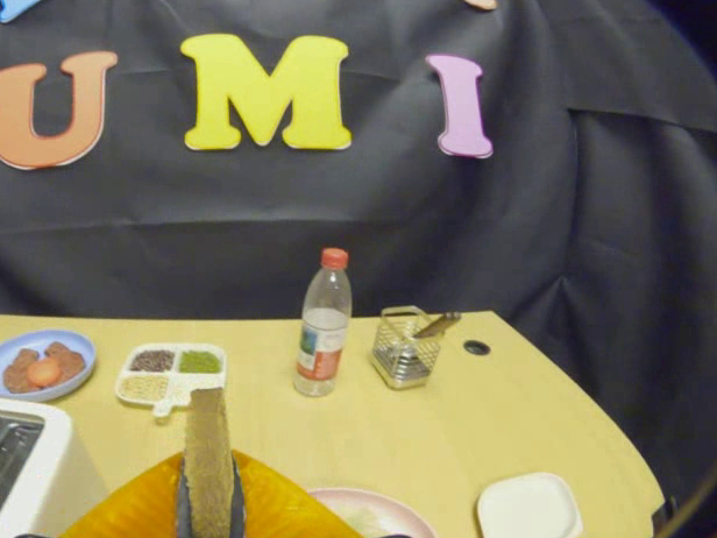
the depth at pixel (382, 515)? 303 mm
Distance from camera: which is greater, pixel (288, 20) or the white divided dish near (172, 375)? Pixel (288, 20)
camera to the pink plate near (389, 516) distance pls 301 mm
